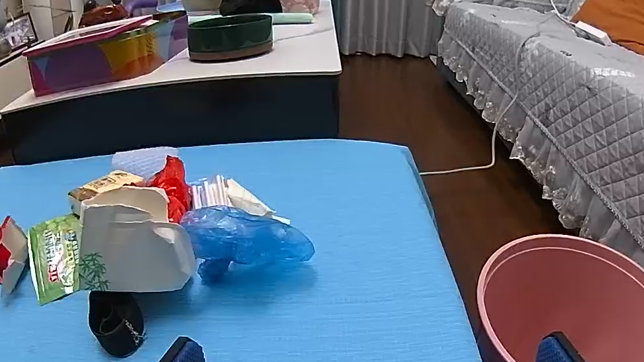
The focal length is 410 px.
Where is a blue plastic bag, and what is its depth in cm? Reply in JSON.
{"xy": [224, 235], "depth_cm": 28.2}
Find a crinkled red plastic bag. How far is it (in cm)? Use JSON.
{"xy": [169, 179], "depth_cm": 36.1}
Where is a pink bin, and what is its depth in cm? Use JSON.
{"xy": [541, 286], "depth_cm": 48.1}
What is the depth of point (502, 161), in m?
1.245
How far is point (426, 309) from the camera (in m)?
0.323
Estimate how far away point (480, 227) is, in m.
0.956
